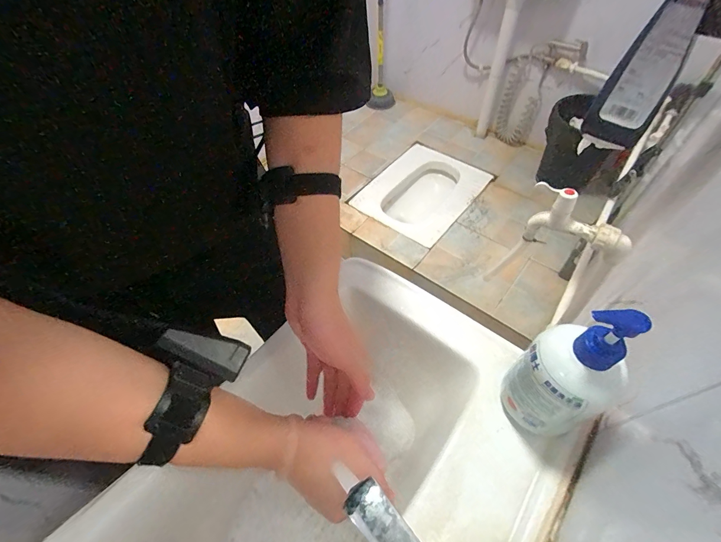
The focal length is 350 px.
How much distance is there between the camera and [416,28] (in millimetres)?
1600

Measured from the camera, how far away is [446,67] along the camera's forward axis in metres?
1.584

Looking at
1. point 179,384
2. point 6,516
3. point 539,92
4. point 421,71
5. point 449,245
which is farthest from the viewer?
point 421,71

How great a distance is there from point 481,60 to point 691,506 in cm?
154.9

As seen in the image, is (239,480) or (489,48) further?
(489,48)

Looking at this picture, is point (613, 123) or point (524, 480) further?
point (613, 123)

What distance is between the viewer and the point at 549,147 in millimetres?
1410

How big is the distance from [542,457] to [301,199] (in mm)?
351

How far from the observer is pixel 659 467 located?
1.488 ft

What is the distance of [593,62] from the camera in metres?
1.203

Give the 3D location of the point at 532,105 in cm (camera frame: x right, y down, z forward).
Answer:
(71.8, -69.1, 144.6)

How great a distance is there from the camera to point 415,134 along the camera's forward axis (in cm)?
165.0

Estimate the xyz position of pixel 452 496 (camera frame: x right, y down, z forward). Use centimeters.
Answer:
(8.9, 21.7, 33.4)

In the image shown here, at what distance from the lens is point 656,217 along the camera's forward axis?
1.069 metres

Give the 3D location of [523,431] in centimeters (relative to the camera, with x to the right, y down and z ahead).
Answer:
(17.2, 16.9, 36.6)

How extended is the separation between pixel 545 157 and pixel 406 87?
0.804 metres

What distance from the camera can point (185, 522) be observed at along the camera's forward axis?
1.260 ft

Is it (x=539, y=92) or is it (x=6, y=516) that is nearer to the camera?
(x=6, y=516)

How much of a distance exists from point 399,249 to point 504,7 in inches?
36.93

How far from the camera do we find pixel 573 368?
288 millimetres

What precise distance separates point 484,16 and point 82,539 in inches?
68.91

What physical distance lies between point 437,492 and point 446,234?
3.535 ft

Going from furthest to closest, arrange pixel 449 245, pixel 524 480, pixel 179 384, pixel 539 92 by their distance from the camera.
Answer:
pixel 539 92
pixel 449 245
pixel 524 480
pixel 179 384
